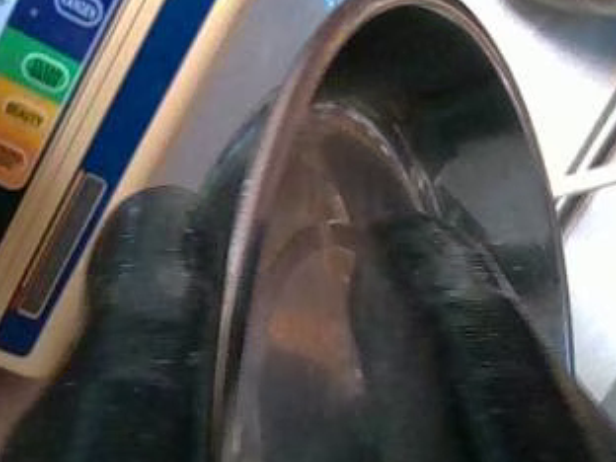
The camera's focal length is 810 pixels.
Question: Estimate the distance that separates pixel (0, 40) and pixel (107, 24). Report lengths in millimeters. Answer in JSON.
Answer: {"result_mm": 42}

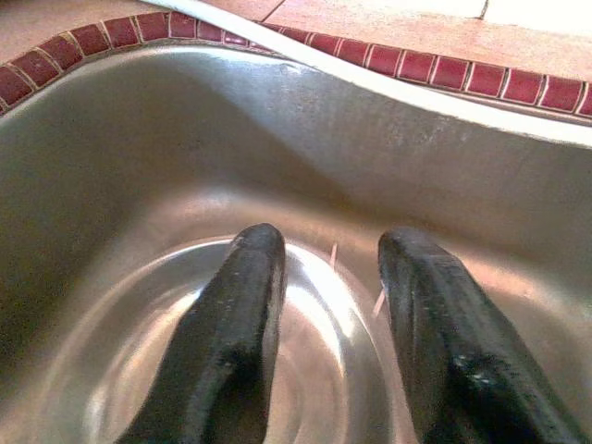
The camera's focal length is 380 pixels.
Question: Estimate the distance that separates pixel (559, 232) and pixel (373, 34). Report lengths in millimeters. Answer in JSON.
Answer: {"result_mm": 175}

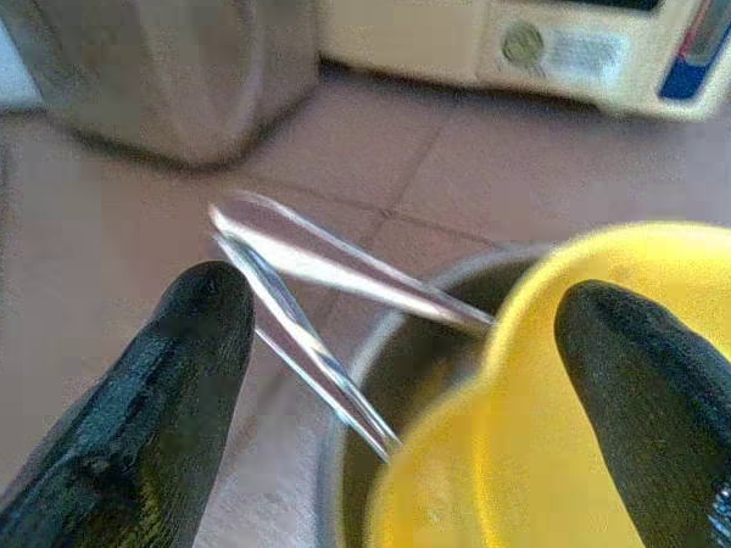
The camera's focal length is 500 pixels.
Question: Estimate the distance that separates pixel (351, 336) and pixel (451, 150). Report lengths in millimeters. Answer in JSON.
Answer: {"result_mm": 127}

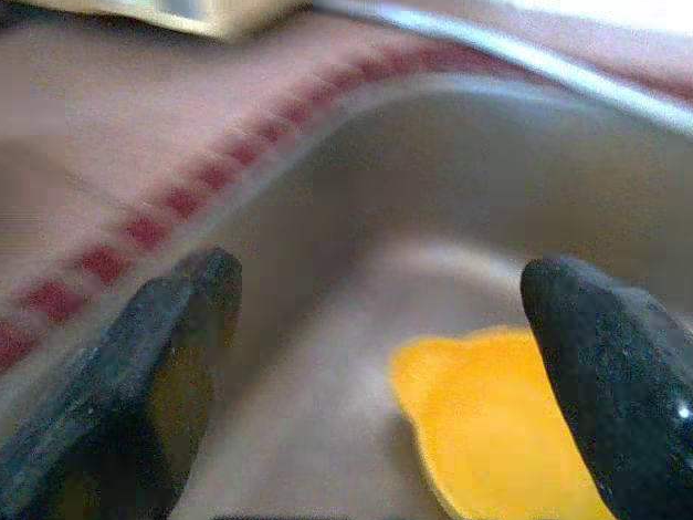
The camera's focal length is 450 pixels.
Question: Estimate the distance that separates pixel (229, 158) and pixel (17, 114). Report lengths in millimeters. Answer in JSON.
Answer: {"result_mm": 132}

